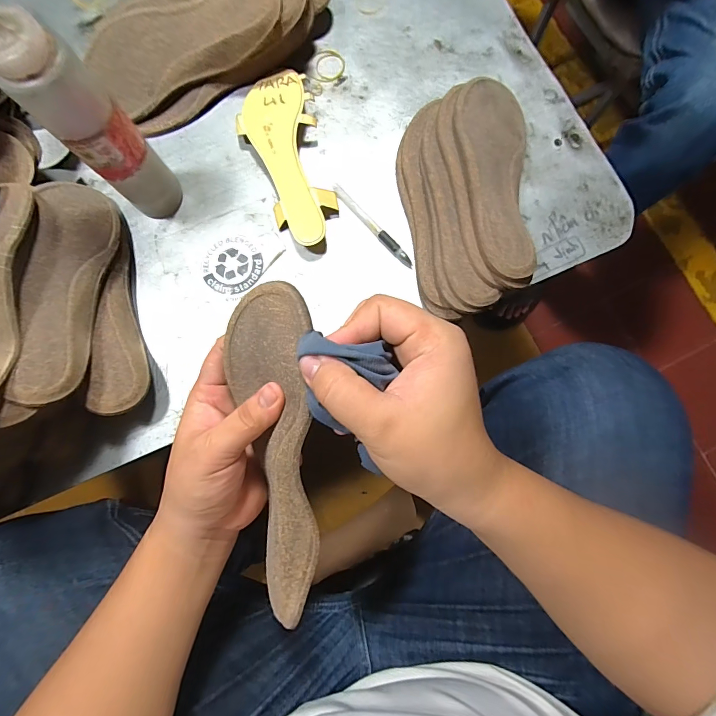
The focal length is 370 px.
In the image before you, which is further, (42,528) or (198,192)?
(198,192)

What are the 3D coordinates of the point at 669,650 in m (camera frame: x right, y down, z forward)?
(0.185, 0.174, 0.217)

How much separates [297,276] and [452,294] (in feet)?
0.577

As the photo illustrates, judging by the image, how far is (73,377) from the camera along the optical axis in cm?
32.8

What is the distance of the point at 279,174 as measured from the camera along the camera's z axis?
42.0 centimetres

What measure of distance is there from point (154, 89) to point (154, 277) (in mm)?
213

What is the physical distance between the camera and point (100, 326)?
0.384m

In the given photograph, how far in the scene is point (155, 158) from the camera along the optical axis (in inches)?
14.91

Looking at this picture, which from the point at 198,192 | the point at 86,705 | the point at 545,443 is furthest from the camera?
the point at 198,192

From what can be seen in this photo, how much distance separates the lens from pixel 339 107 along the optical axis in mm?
452

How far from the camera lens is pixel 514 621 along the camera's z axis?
32.3 centimetres

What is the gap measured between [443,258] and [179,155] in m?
0.344

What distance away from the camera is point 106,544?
366 mm

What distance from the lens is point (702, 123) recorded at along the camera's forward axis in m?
0.410

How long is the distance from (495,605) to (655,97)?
1.993ft

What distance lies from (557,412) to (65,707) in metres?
0.423

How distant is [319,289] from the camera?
41.9 cm

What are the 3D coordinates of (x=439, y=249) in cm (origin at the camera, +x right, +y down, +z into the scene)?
(8.6, -11.4, 38.7)

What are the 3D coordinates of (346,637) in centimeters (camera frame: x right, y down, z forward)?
(-1.2, 29.2, 38.2)

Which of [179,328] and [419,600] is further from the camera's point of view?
[179,328]

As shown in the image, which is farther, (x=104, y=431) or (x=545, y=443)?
(x=104, y=431)

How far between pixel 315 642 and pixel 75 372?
35.6 cm

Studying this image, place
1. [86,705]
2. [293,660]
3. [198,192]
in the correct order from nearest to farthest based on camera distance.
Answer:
1. [86,705]
2. [293,660]
3. [198,192]
